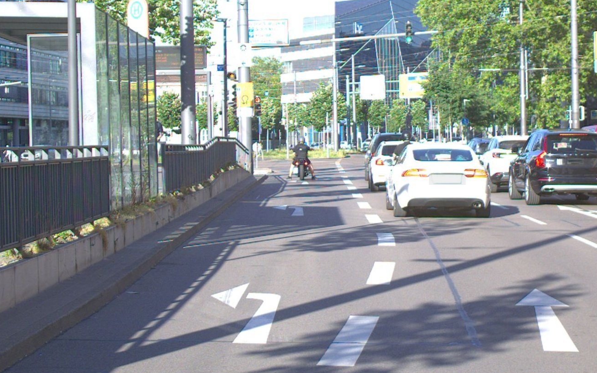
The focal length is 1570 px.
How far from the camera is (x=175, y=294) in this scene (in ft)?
50.5

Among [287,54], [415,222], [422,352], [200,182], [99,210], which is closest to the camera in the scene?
[422,352]

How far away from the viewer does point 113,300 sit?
13927mm

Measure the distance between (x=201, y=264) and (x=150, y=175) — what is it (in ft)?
16.2

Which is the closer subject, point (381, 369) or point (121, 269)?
point (381, 369)

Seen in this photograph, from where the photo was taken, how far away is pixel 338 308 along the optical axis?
1418 centimetres

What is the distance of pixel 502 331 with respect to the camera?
12681 millimetres

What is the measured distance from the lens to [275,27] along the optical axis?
216ft

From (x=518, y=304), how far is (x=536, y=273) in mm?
3416

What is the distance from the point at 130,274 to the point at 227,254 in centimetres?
446

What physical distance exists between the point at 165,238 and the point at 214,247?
2.23 ft

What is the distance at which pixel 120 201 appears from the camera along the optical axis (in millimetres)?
19268

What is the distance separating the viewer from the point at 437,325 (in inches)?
513

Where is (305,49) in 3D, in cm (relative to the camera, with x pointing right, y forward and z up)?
(28, 6088, 528)

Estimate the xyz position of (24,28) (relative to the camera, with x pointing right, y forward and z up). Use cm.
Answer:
(-379, 2168, 216)

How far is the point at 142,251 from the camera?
18.9 metres

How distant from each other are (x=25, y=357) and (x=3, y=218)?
8.16 feet

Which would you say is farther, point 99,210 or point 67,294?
point 99,210

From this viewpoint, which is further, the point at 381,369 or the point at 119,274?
the point at 119,274

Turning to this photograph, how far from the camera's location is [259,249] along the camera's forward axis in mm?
21392

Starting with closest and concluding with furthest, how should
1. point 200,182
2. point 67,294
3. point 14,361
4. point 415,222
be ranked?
point 14,361, point 67,294, point 415,222, point 200,182

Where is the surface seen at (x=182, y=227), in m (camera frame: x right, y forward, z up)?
(-1.77, 24.07, -0.62)

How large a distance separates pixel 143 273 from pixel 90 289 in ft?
5.91
